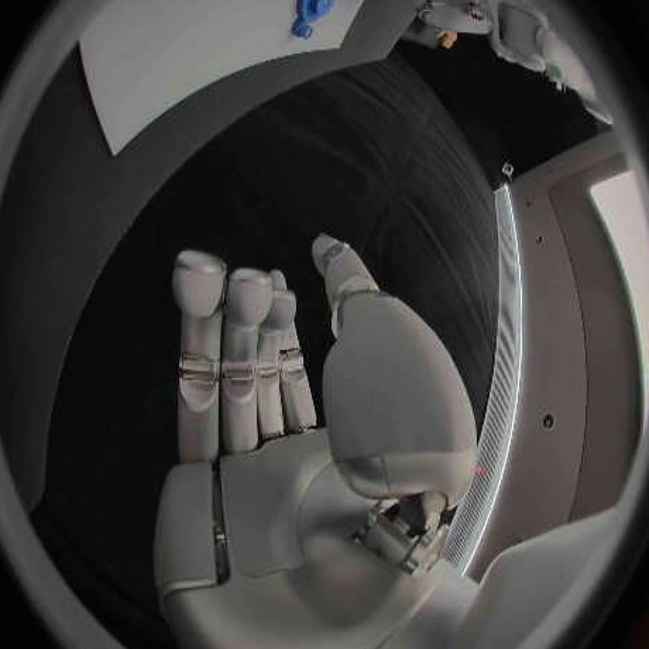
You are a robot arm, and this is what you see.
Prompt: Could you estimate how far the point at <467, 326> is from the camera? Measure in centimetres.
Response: 108.8 centimetres

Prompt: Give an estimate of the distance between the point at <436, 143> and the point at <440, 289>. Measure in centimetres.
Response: 106.8 centimetres

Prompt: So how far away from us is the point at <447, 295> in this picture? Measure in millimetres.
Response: 1000 millimetres

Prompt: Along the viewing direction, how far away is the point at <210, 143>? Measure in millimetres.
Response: 173 millimetres

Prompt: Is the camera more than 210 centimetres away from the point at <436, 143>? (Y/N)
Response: N

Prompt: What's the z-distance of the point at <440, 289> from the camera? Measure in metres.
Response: 0.972 metres

